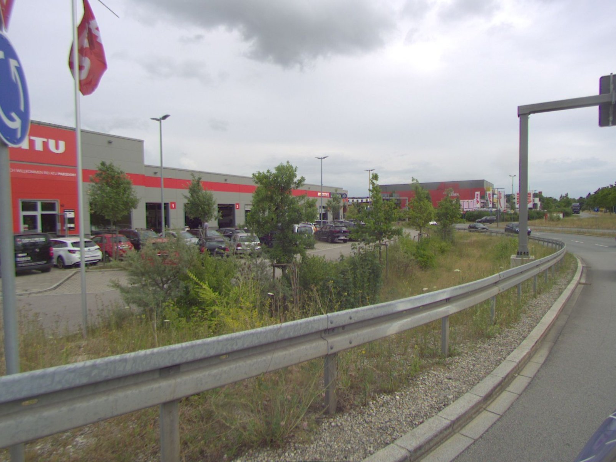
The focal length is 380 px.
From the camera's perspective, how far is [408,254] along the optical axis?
2401cm

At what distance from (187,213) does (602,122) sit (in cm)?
2290

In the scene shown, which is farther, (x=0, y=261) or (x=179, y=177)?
(x=179, y=177)

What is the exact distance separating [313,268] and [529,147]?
11440 mm

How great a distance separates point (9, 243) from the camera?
16.4 meters

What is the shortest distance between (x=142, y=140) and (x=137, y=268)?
3050 centimetres

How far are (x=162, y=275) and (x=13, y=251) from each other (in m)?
11.9

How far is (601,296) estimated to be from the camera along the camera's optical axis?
8475 millimetres

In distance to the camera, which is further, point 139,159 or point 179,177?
point 179,177

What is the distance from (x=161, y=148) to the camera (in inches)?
871

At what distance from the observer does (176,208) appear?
40.2 meters

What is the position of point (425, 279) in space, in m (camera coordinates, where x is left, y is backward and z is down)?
(-7.58, -24.49, 2.97)

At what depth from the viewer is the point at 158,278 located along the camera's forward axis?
30.1 feet

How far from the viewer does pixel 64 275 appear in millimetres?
16966

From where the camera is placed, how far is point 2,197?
26.4m

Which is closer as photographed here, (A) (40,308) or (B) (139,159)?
(A) (40,308)

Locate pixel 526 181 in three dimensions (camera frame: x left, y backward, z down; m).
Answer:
(-9.95, -17.18, -2.15)

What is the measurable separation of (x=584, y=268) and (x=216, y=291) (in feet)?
42.7

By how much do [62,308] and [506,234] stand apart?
43.3m

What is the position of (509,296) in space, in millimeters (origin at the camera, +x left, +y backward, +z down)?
(-4223, -7925, 1321)

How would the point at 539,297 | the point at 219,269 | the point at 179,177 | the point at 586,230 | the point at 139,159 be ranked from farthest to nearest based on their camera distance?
the point at 586,230, the point at 179,177, the point at 139,159, the point at 219,269, the point at 539,297

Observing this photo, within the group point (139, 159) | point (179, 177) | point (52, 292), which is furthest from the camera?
point (179, 177)

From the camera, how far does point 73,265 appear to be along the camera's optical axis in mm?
20372
